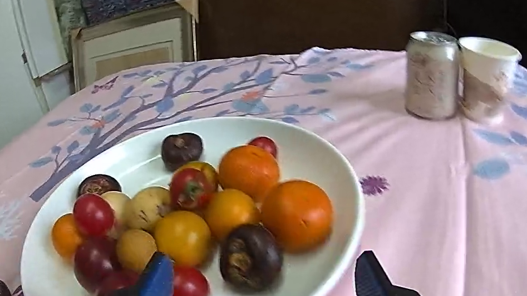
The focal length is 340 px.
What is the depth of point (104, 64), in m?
1.301
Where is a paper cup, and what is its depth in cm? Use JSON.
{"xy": [487, 61], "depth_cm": 28.6}
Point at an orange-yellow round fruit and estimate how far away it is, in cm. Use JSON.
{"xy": [298, 214], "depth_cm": 20.4}
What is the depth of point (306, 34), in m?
1.098
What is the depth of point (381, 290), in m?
0.092
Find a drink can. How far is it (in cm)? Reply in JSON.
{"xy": [431, 53], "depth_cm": 31.6}
